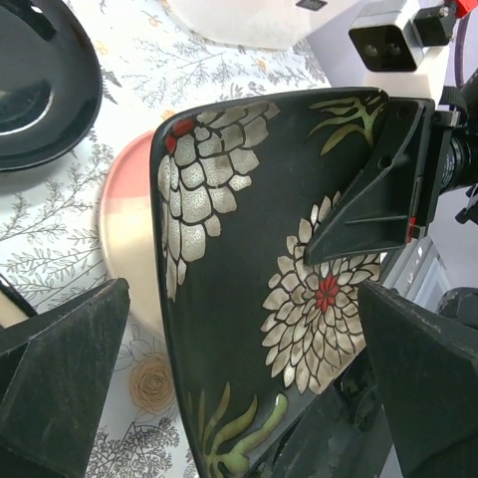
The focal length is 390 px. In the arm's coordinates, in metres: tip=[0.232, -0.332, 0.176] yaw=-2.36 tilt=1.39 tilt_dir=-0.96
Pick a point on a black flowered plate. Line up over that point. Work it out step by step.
Black flowered plate: pixel (250, 171)
Going straight down, the gripper lands at: (191, 307)
Offset right in the picture ≈ 0.008 m
Offset up in the picture ≈ 0.060 m
Picture right, in the arm's axes = (cos(yaw), sin(yaw)) = (cos(-2.36), sin(-2.36)) = (-0.710, -0.704)
Picture up, in the arm's axes = (-sin(yaw), cos(yaw)) = (0.704, -0.710)
Move = offset right * picture right + offset up * picture up = 0.008 * (-0.710, -0.704) + 0.060 * (0.704, -0.710) = (0.037, -0.048) m
Target = tip + move = (0.232, -0.332) + (0.037, -0.048) = (0.269, -0.380) m
Distance to move = sqrt(0.037^2 + (-0.048)^2) = 0.061 m
Already lined up (within 0.02 m)? 0.061 >= 0.02, so no
